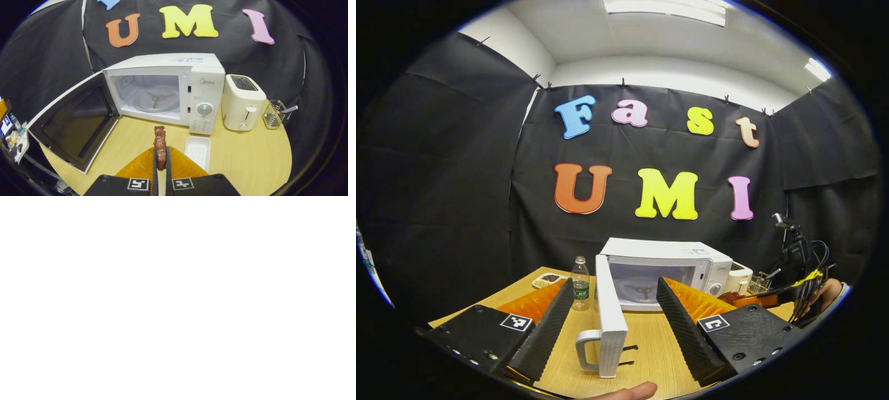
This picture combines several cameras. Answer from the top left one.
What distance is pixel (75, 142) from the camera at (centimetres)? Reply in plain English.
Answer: The estimated depth of pixel (75, 142) from the camera is 21.9 cm.
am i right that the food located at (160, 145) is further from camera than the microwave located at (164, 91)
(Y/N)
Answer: N
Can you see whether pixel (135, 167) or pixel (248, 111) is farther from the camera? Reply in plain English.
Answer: Between pixel (135, 167) and pixel (248, 111), the more distant from the lens is pixel (248, 111).
